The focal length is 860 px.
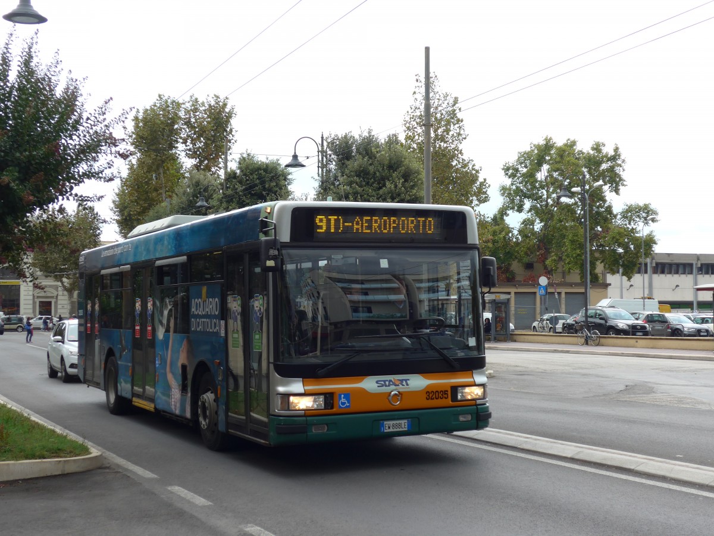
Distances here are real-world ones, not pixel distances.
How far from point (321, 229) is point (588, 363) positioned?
21.0m

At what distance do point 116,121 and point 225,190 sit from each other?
105 ft

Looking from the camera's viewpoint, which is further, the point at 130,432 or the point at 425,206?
the point at 130,432

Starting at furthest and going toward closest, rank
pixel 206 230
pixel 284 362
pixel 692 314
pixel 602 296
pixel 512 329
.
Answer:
1. pixel 602 296
2. pixel 692 314
3. pixel 512 329
4. pixel 206 230
5. pixel 284 362

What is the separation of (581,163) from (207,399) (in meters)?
65.8

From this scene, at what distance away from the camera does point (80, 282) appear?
16.2m

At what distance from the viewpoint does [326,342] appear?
832 centimetres

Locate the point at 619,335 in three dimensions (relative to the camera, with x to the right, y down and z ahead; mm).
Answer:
(12623, 3253, 41375)

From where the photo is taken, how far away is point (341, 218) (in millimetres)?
8812

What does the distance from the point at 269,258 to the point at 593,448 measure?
426 centimetres

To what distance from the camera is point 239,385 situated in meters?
9.18

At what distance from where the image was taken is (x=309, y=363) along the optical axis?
826cm

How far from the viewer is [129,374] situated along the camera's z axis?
44.0 feet

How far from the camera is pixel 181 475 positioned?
8.69 m

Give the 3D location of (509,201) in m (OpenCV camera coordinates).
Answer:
(13.57, -5.98, 76.69)

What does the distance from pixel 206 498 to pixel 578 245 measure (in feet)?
215

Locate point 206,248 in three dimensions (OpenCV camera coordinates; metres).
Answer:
(-1.80, -0.24, 10.27)

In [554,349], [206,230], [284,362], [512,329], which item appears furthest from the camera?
[512,329]

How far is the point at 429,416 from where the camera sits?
871cm

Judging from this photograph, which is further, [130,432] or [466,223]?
[130,432]

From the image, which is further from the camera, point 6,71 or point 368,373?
point 6,71

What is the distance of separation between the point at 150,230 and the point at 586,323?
30.4m

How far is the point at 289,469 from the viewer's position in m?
8.91
